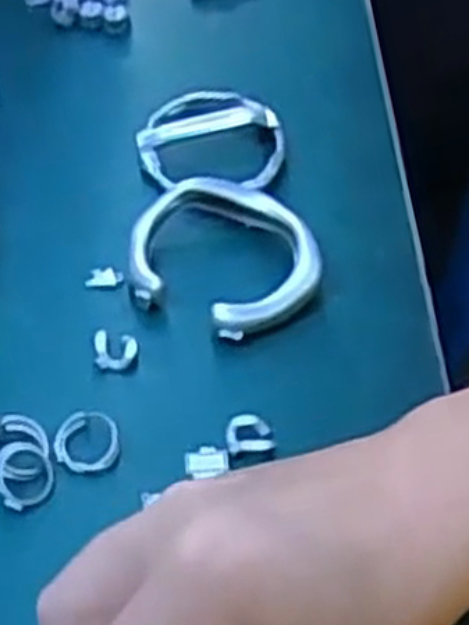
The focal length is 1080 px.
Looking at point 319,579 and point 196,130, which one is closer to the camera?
point 319,579

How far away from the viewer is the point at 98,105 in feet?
1.61

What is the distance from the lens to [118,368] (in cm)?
38.1

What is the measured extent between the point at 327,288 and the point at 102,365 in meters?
0.09

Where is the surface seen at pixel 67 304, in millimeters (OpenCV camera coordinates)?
(-63, -3, 406)

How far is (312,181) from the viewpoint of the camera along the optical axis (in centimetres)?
44.4

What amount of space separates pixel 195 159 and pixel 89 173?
0.04 m

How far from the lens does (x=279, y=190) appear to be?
1.440 feet

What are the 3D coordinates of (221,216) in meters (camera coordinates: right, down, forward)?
(-0.005, -0.036, 0.428)

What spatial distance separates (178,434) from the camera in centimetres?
35.9

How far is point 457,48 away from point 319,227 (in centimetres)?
54.7

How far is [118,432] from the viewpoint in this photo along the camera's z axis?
1.171 ft

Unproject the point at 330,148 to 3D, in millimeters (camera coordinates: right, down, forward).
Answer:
(39, -66, 458)

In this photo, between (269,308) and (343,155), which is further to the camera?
(343,155)

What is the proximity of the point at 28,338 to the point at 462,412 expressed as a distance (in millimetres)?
170

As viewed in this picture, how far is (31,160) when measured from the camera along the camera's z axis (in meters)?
0.46

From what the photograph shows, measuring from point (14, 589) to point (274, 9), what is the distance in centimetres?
31.5

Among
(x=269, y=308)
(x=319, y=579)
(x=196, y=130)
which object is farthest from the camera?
(x=196, y=130)

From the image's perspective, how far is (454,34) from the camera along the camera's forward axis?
2.969 ft

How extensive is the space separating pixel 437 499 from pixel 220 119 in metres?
0.23

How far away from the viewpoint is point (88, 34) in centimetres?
51.3

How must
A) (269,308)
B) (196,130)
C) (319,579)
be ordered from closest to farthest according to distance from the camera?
(319,579) → (269,308) → (196,130)
